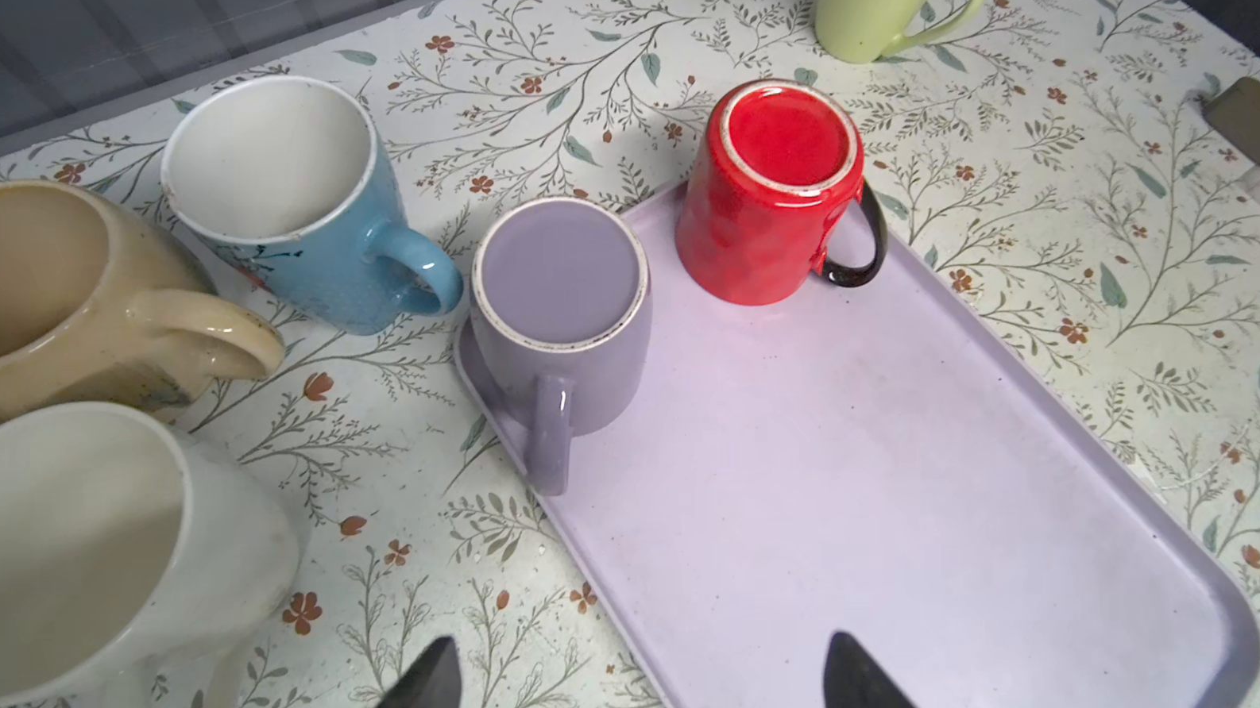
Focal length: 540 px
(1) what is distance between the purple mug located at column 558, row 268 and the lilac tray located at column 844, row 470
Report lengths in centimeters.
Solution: 18.5
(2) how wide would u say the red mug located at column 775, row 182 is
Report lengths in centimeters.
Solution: 9.3
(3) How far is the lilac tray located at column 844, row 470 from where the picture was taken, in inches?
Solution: 11.5
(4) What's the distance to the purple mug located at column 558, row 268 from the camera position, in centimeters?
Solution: 22.8
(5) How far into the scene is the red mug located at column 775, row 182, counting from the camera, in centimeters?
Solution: 25.5
